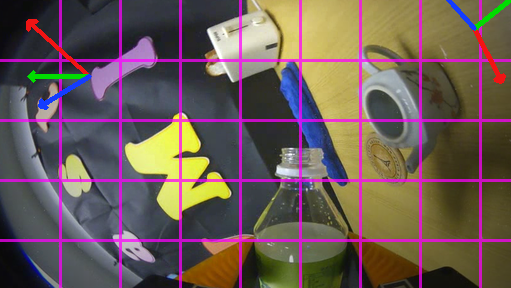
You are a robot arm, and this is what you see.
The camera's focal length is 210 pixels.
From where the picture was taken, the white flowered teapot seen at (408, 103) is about 8.6 centimetres away.
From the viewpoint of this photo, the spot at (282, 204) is 10.6 centimetres away.
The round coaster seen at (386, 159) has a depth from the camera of 24.7 centimetres.
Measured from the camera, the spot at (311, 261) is 8.5 centimetres away.
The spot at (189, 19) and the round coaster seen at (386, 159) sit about 73.3 centimetres from each other.
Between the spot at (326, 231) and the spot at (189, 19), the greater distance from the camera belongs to the spot at (189, 19).
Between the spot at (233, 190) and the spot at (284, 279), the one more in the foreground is the spot at (284, 279).
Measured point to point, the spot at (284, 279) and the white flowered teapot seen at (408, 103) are 13.2 centimetres apart.
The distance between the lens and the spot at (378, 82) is 10.1 centimetres.
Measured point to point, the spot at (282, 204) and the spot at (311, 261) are 3.9 centimetres apart.
